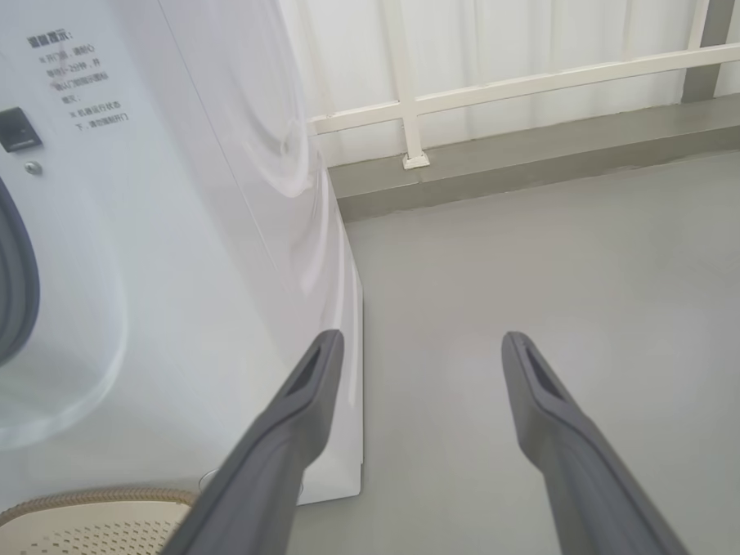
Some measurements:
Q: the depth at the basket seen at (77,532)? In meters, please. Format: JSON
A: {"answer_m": 0.445}
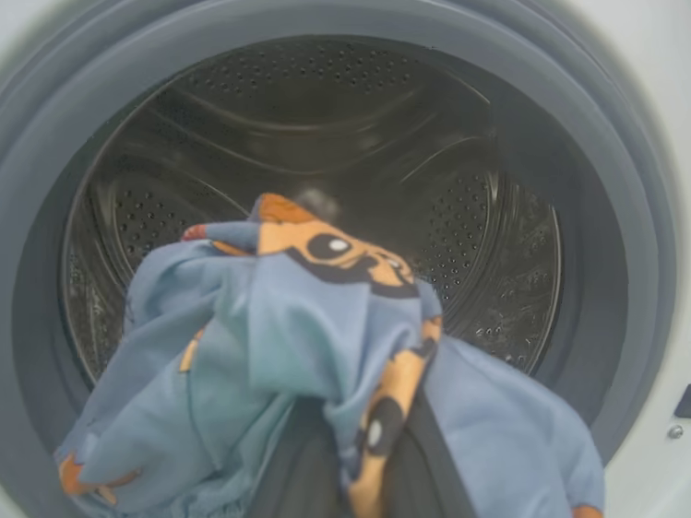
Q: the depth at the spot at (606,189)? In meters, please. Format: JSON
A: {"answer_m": 0.192}
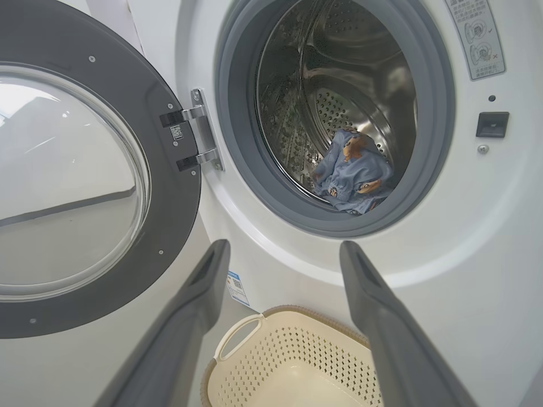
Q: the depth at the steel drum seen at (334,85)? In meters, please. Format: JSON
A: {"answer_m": 0.697}
